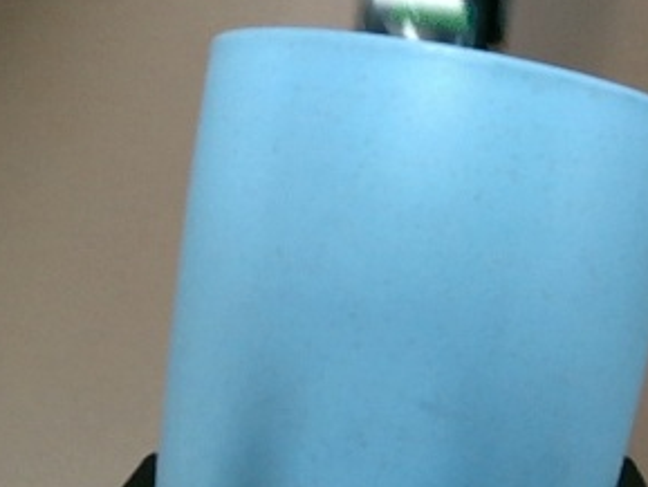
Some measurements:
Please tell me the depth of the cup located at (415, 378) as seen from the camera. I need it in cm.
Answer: 10.3 cm
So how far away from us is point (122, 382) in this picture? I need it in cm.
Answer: 51.6 cm
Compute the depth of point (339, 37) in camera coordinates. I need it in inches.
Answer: 3.9 in
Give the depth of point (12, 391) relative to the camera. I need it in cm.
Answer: 51.2 cm
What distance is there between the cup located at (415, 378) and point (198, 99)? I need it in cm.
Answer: 51.8 cm
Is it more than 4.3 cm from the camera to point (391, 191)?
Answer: yes
